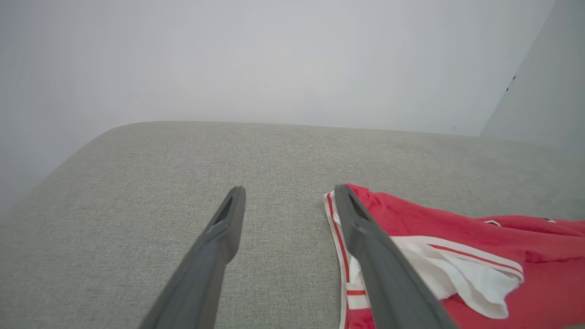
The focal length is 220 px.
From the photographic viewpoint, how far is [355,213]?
8.6 cm

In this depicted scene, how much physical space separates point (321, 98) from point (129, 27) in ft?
1.568

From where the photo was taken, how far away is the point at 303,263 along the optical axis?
212 mm

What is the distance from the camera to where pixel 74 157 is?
356 mm

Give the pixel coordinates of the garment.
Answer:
(411, 219)

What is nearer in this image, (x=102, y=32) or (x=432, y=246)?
(x=432, y=246)

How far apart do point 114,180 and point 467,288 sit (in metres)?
0.407

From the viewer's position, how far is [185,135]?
0.414m

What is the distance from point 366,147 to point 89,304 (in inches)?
15.67

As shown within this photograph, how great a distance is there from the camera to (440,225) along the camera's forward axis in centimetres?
21.9

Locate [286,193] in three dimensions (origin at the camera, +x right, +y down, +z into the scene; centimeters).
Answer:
(-0.6, 4.8, 28.4)

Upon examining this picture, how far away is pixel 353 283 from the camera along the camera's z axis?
0.628 ft

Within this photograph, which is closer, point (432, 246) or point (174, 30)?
point (432, 246)

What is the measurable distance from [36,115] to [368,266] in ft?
2.868

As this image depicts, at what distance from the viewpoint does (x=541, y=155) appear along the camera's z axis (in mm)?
462

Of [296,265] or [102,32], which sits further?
[102,32]

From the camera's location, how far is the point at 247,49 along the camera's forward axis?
54.1 centimetres

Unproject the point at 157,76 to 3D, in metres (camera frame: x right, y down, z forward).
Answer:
(-0.329, -0.196, 0.553)
